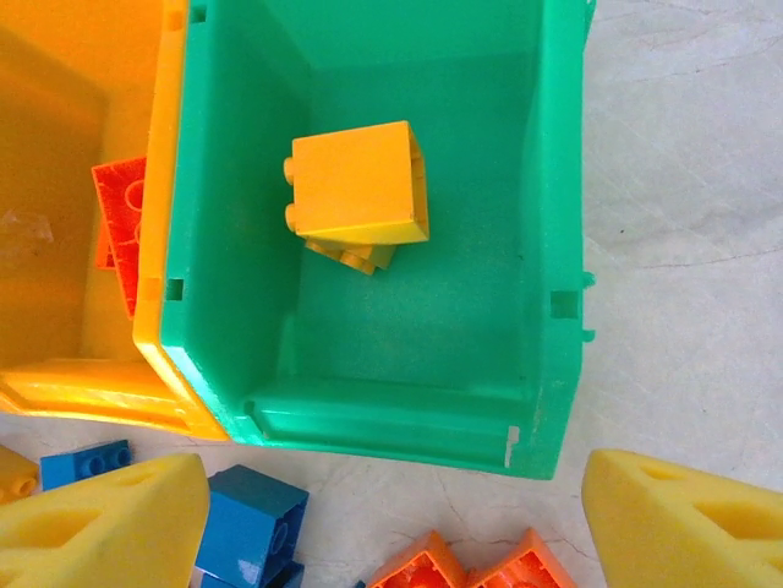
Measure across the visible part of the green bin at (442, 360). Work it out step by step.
Actual size: about 11.9 cm
Edges: (171, 230), (581, 239)
Size in the image = sqrt((581 - 171)^2 + (239 - 230)^2) = 410 px
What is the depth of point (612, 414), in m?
0.185
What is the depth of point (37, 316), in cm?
22.3
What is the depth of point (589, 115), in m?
0.195
